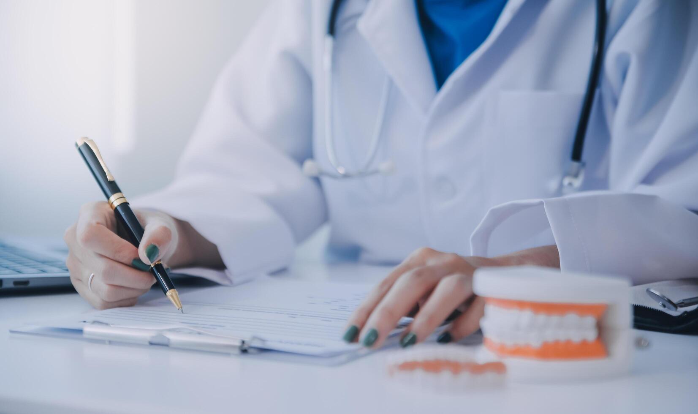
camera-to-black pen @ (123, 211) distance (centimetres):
65
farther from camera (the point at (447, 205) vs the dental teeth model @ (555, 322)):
point at (447, 205)
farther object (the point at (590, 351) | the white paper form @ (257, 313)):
white paper form @ (257, 313)
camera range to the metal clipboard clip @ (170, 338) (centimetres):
51
